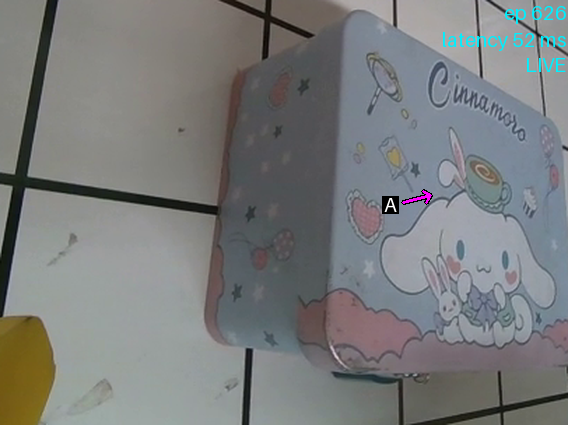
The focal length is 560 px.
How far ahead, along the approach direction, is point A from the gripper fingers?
About 116 millimetres, forward only.
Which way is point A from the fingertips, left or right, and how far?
Should be 43 millimetres right.
